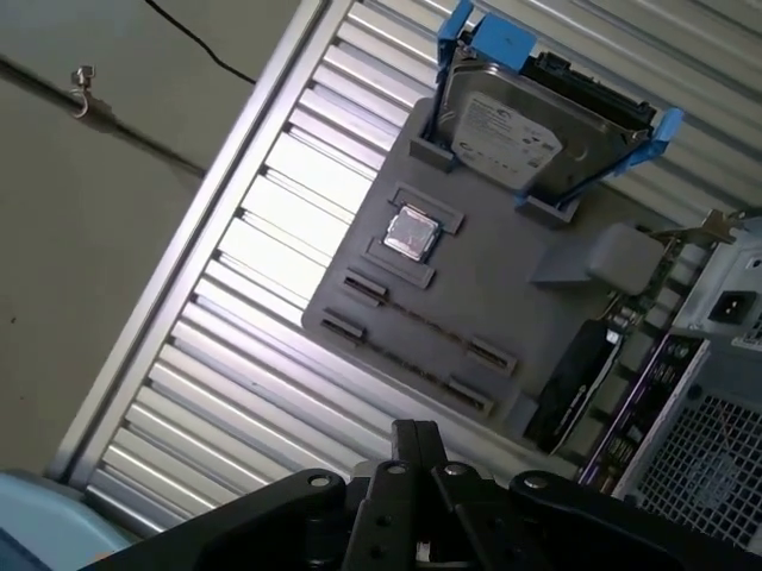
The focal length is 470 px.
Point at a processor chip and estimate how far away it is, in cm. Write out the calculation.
Location: (411, 234)
Opposite edges: (391, 221), (432, 244)
Size in pixels = sqrt((432 - 391)**2 + (244 - 221)**2) = 47 px
Actual size ~ 3.6 cm
Distance from the camera = focal length * actual size / size in pixels = 470 * 3.6 / 47 = 36.0 cm
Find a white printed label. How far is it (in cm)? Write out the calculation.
Location: (504, 145)
Opposite edges: (458, 121), (544, 166)
Size in pixels = sqrt((544 - 458)**2 + (166 - 121)**2) = 97 px
Actual size ~ 5.9 cm
Distance from the camera = focal length * actual size / size in pixels = 470 * 5.9 / 97 = 28.6 cm
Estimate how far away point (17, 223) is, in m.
1.209
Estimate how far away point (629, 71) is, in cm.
36.5
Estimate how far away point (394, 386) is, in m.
0.375
